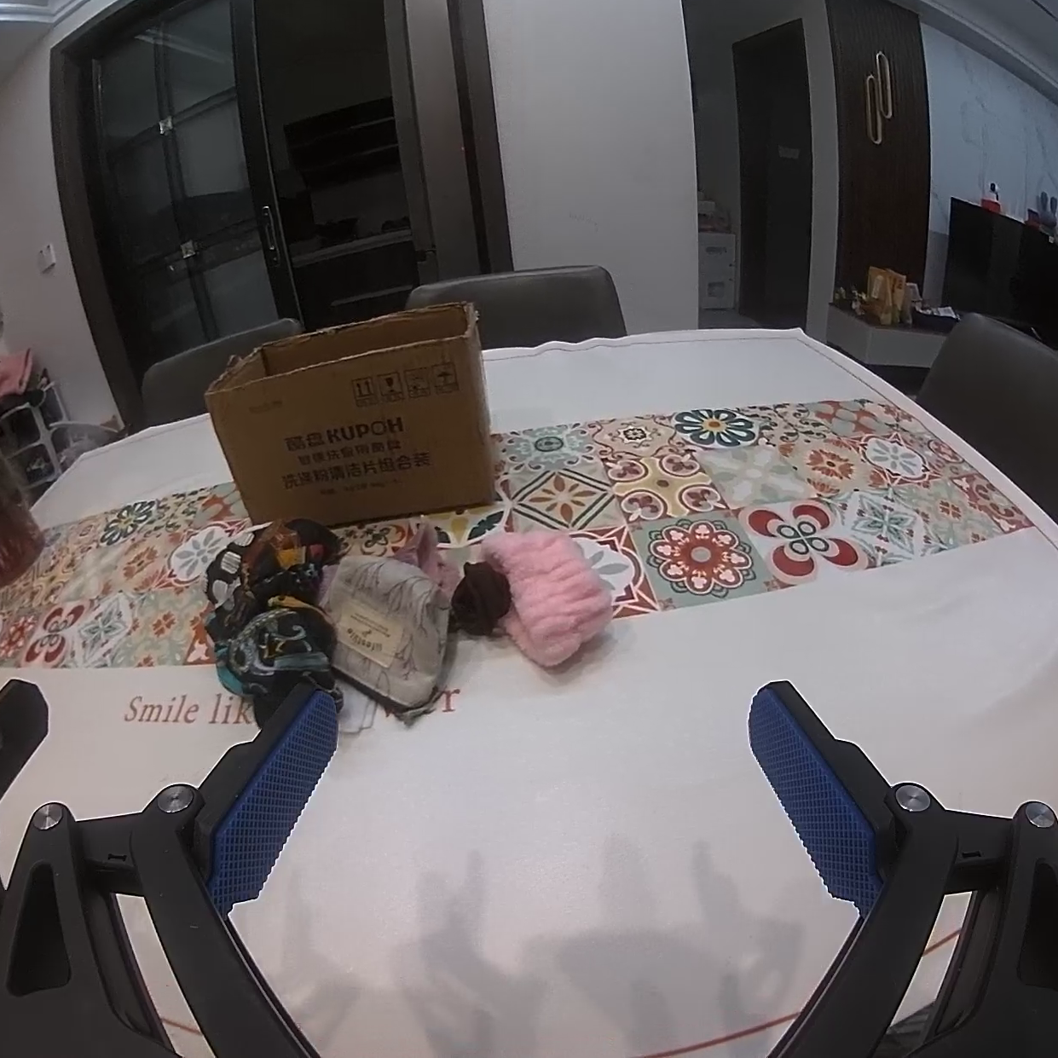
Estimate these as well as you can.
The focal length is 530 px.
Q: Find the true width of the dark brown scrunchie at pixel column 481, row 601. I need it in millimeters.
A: Best guess: 39 millimeters.
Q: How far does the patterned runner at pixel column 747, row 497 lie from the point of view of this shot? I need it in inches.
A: It's about 17.1 inches away.
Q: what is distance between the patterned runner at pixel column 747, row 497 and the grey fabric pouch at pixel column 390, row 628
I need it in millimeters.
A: 313 millimeters or so.
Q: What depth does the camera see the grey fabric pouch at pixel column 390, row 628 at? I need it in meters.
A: The grey fabric pouch at pixel column 390, row 628 sits about 0.309 meters away.
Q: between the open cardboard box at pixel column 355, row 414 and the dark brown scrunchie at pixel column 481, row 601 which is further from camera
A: My answer is the open cardboard box.
